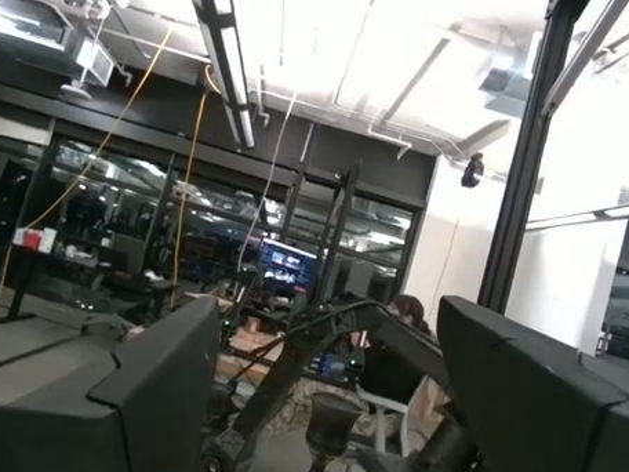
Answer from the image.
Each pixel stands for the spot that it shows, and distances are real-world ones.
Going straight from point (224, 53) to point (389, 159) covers 6.7 feet.
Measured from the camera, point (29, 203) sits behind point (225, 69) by 5.5 feet.
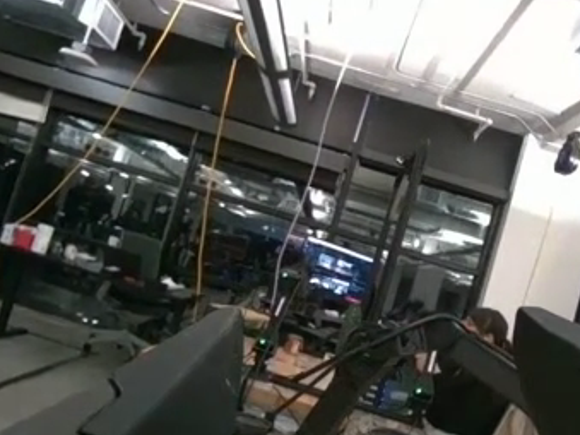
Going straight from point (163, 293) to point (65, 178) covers 3.8 feet.
